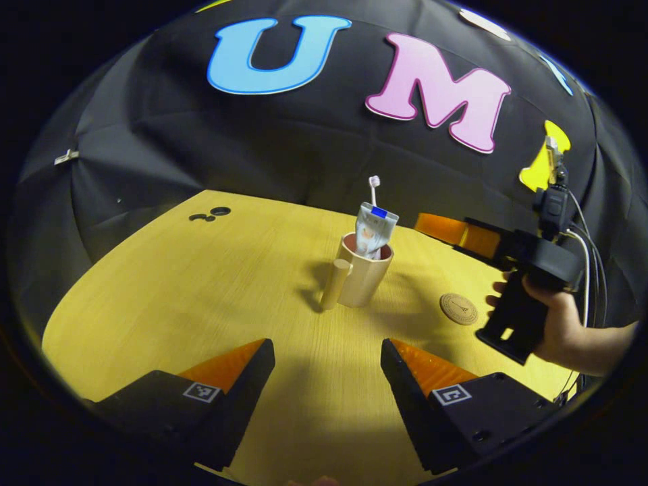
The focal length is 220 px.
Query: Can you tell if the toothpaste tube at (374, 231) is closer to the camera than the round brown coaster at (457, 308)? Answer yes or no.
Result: yes
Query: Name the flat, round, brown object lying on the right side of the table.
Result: It looks like a coaster.
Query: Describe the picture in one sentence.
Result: A wide-angle view from a gripper shows a cup holding a toothbrush and a tube on a wooden table, with a hand holding another gripper at the right and large colourful letters on a black cloth behind.
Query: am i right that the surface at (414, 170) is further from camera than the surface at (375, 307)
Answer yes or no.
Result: yes
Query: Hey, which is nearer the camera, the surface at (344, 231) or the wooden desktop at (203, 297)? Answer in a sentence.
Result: Pretty sure it's the wooden desktop at (203, 297).
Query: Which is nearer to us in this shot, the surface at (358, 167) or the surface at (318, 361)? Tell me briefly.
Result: The surface at (318, 361), it seems.
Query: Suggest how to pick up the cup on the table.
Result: Grip its handle and keep it upright.
